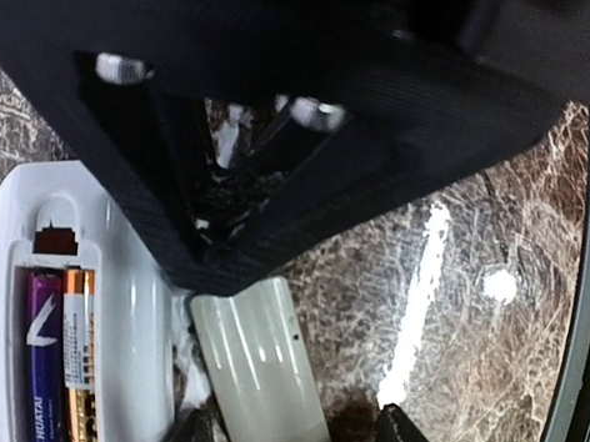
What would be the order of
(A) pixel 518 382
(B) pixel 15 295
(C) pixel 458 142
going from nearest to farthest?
1. (C) pixel 458 142
2. (B) pixel 15 295
3. (A) pixel 518 382

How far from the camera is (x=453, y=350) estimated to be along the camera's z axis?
0.11 metres

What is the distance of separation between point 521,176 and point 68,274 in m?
0.13

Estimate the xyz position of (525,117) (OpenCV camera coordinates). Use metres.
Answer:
(0.022, -0.009, 0.036)

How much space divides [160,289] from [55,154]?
0.190 feet

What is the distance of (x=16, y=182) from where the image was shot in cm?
9.2

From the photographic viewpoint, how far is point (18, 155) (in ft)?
0.37

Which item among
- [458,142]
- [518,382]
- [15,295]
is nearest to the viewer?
[458,142]

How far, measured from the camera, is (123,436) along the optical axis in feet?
0.26

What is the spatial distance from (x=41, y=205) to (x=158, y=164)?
48 mm

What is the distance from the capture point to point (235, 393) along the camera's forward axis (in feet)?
0.33

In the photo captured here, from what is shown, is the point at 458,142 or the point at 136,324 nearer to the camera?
the point at 458,142

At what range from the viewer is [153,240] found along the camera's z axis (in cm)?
7.5

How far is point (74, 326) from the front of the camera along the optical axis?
0.08m

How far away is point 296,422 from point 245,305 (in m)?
0.03

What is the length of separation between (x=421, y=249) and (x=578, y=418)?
0.251 ft

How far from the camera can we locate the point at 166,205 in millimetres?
66

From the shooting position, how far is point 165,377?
0.290 feet

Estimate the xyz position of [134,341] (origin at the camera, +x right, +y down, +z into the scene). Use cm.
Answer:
(-3.4, 2.6, 8.5)

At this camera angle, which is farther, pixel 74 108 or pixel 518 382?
pixel 518 382

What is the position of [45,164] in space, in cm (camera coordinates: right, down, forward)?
(-6.2, -1.3, 9.4)

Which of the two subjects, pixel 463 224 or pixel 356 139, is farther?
pixel 463 224
